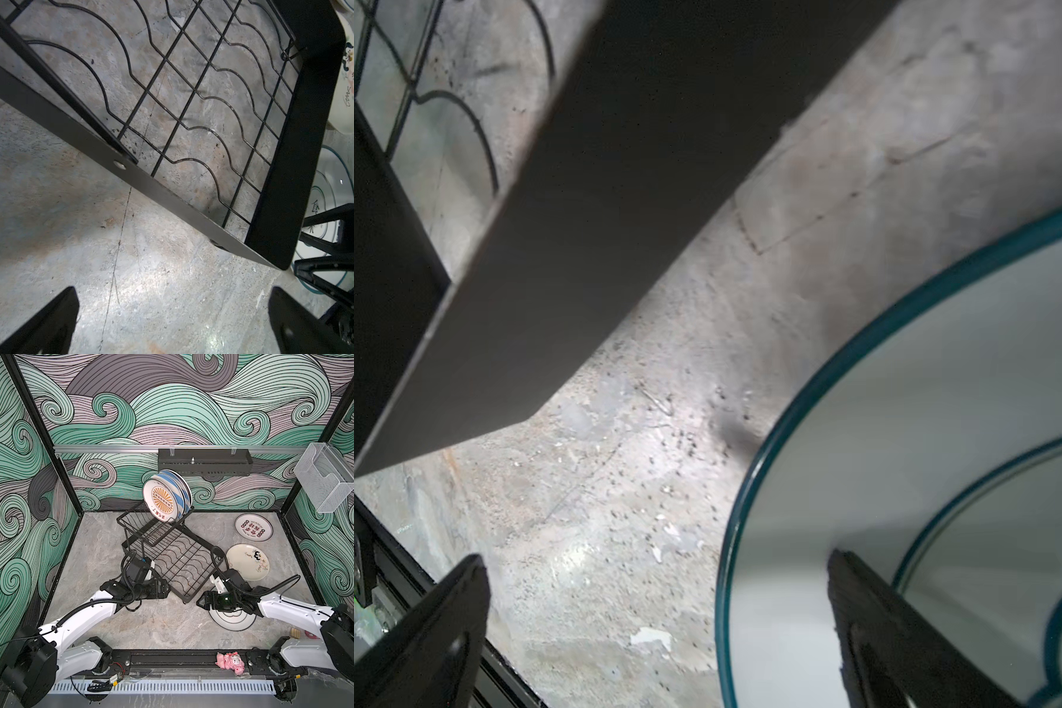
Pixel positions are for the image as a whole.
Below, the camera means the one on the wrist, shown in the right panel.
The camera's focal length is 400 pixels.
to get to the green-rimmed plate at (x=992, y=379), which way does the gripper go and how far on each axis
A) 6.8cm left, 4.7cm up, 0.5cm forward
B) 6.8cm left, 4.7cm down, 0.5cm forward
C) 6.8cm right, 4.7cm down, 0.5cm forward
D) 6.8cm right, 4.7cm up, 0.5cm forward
D

